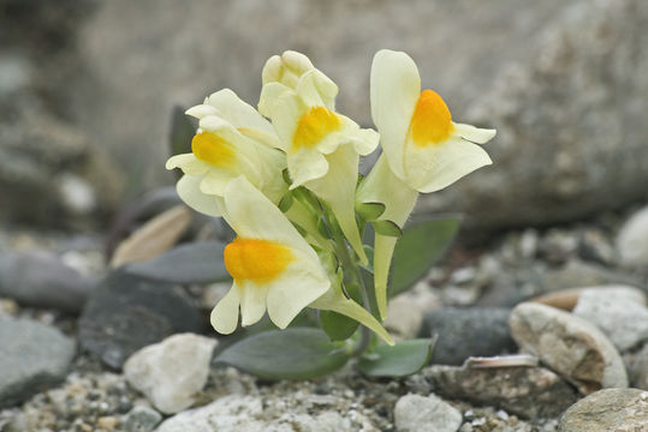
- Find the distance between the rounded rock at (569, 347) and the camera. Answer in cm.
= 13.3
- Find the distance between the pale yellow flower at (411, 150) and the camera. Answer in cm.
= 11.7
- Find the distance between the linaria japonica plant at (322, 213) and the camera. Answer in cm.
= 12.1
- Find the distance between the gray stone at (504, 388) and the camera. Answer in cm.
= 13.2
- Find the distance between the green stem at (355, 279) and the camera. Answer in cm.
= 12.4
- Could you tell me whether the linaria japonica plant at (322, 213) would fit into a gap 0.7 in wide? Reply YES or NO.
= NO
